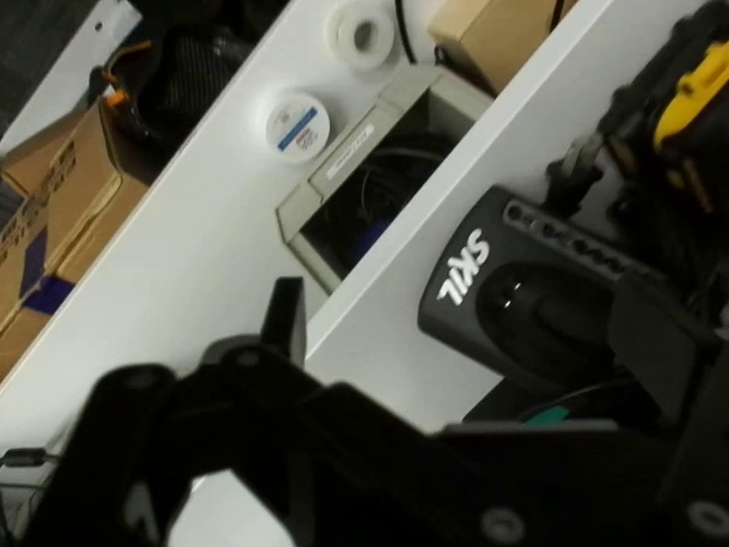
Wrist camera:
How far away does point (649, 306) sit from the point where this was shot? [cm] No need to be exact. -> 14 centimetres.
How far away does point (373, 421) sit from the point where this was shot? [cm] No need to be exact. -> 9 centimetres.
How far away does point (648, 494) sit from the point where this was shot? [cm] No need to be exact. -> 7 centimetres.
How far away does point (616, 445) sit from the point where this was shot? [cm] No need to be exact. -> 9 centimetres.
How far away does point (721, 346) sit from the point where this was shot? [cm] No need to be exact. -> 12 centimetres.
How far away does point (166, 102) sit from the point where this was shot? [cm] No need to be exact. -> 85 centimetres.
